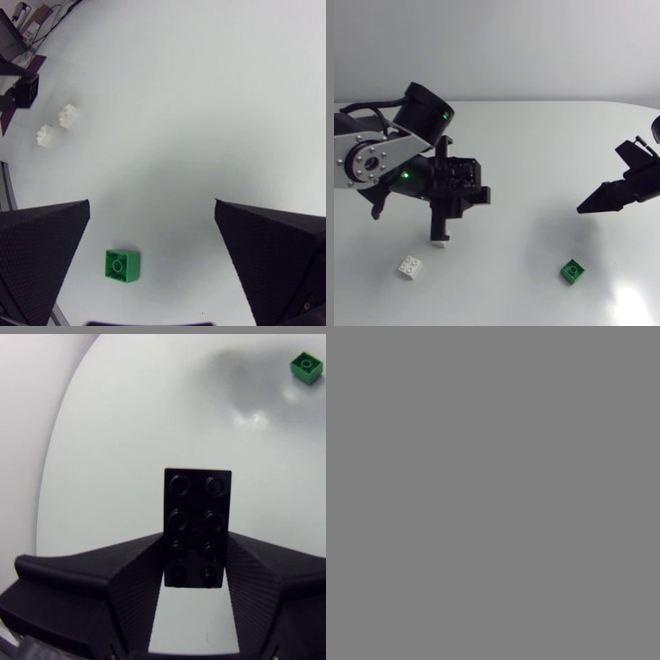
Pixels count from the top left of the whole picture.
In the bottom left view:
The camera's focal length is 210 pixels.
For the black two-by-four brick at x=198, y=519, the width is 3.1 cm.
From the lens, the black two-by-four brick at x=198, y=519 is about 9.9 cm away.
